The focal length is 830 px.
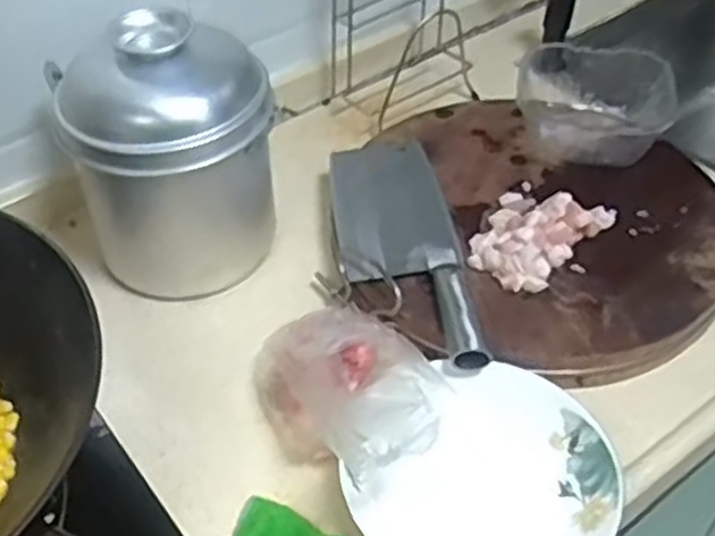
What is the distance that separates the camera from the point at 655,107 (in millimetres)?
915

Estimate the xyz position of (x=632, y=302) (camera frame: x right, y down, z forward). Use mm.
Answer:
(235, 30, 734)

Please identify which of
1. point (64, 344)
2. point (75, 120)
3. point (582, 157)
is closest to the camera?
point (64, 344)

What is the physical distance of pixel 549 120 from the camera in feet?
3.015

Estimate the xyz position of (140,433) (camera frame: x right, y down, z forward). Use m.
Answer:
(-0.184, 0.139, 0.685)

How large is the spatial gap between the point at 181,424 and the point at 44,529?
241 millimetres

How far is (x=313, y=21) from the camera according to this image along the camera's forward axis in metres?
1.016

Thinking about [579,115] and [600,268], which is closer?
[600,268]

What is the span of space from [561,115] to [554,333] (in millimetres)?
322

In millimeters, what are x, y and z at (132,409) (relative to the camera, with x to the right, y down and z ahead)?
(-195, 122, 701)

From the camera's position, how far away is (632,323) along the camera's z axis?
0.712 meters

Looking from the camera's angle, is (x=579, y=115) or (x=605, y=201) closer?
(x=605, y=201)

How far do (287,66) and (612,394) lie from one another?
1.871ft

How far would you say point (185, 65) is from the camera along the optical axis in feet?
2.324

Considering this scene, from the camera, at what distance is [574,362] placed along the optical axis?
69.0 cm

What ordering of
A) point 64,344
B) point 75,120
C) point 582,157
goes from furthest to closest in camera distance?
point 582,157 → point 75,120 → point 64,344

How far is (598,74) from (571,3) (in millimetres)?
175

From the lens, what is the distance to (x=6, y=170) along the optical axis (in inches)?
34.24

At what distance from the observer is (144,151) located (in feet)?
2.233

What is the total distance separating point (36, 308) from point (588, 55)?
2.112ft

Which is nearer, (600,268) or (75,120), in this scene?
(75,120)

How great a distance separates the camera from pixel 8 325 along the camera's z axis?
59.0cm

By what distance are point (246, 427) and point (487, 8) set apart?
76.7 cm
